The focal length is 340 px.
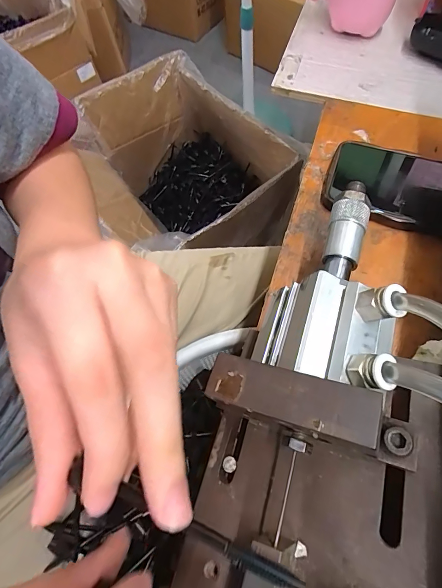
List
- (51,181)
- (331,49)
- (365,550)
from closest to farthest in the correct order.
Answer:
(365,550), (51,181), (331,49)

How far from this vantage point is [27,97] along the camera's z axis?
0.769ft

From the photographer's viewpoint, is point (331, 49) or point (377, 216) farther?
point (331, 49)

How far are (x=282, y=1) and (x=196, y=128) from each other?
734 millimetres

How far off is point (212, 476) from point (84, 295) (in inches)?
5.33

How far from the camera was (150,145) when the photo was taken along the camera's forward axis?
0.975m

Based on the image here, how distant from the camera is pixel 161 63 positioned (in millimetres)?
825

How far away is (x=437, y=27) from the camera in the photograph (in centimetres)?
35.5

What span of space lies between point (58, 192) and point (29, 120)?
0.168ft

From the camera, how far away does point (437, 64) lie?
354 mm

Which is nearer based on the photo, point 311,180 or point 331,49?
point 311,180

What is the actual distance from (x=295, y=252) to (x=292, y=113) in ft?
4.303

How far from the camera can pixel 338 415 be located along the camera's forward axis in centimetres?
12.9

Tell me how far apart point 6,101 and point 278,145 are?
0.564 meters

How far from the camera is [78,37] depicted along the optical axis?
104.0 centimetres

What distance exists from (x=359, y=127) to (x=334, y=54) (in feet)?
0.410

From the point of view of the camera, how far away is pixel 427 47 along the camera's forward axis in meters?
0.355

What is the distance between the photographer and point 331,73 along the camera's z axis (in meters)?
0.362

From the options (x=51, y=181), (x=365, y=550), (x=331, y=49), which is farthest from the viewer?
(x=331, y=49)

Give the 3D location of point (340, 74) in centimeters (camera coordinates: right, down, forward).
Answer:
(13.7, -25.3, 36.1)

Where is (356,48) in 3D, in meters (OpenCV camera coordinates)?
(0.164, -0.297, 0.375)

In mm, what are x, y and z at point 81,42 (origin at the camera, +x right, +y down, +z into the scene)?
(-426, -788, 1048)

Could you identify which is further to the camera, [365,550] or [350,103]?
[350,103]
